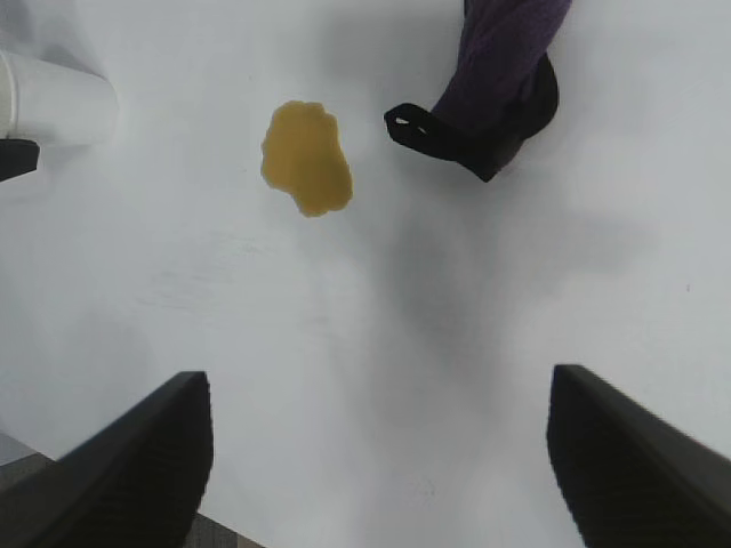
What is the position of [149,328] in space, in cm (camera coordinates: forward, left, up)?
(44.0, 16.5, -5.0)

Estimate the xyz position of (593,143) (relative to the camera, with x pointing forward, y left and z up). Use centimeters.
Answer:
(27.0, -10.2, 5.4)

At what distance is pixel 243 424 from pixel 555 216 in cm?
24.7

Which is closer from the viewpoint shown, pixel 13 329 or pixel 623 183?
pixel 623 183

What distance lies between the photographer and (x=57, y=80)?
387 mm

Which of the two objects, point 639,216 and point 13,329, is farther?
point 13,329

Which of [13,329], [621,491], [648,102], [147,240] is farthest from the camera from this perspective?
[13,329]

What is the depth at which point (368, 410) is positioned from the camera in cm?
34.3

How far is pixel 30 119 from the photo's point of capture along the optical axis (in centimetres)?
36.5

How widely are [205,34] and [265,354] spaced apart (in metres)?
0.213

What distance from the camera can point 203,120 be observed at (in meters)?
0.395

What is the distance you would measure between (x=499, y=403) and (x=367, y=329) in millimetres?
85

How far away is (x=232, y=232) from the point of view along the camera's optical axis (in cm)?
39.0

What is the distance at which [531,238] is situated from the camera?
28.8 centimetres

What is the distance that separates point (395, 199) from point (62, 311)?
329 mm

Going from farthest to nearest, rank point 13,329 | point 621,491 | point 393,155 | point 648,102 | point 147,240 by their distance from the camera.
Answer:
1. point 13,329
2. point 147,240
3. point 393,155
4. point 648,102
5. point 621,491

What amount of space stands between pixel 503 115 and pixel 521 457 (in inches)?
6.67

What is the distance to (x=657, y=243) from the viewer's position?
10.25 inches

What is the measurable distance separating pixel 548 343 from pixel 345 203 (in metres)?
0.136

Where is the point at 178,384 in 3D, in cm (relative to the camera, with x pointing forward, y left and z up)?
(11.0, 3.6, -2.3)

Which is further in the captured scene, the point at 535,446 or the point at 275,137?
the point at 275,137

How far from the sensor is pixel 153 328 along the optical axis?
0.437 metres

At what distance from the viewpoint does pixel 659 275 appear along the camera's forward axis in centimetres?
26.1
